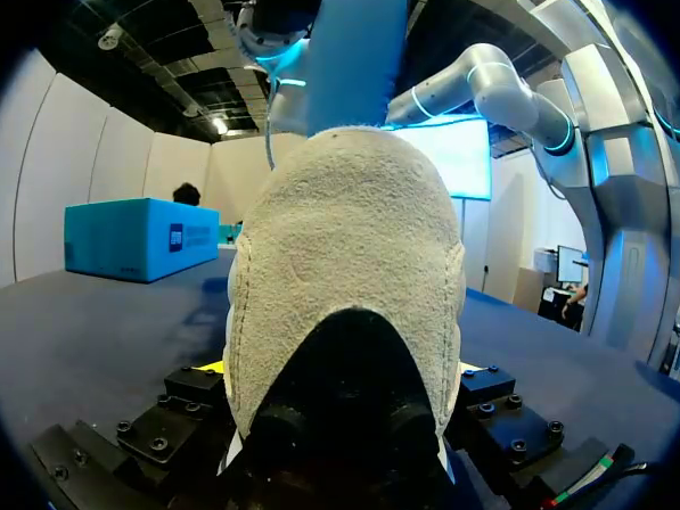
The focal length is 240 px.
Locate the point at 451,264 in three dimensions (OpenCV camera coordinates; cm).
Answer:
(3.6, 0.3, 7.2)

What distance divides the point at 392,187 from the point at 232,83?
15.679ft

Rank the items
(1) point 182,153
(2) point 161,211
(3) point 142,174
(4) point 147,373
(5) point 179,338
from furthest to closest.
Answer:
(1) point 182,153 → (3) point 142,174 → (2) point 161,211 → (5) point 179,338 → (4) point 147,373

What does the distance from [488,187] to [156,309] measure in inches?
68.22

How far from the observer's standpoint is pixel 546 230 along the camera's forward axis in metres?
2.091

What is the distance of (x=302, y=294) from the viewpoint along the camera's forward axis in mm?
65

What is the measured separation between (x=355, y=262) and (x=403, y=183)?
3.0 cm

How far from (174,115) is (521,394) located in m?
5.537

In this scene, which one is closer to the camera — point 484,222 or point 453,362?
point 453,362

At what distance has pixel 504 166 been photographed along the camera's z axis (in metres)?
2.420

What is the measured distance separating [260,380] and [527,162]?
3649 millimetres

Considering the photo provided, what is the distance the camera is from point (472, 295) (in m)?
0.421

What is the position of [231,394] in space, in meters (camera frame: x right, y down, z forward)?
(-0.035, 0.044, 0.062)

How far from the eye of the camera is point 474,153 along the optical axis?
1.379 m

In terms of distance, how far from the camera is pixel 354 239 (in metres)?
0.068

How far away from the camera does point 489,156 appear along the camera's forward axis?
4.350 ft

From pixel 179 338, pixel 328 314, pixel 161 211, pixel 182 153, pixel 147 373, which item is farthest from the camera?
pixel 182 153

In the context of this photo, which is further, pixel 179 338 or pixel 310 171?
pixel 179 338

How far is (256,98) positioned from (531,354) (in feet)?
16.164

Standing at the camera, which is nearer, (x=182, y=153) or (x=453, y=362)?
(x=453, y=362)

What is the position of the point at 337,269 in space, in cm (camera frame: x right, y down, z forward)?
(-0.1, 0.4, 6.6)

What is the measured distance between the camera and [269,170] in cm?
235.6

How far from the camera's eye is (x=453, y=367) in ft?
0.217
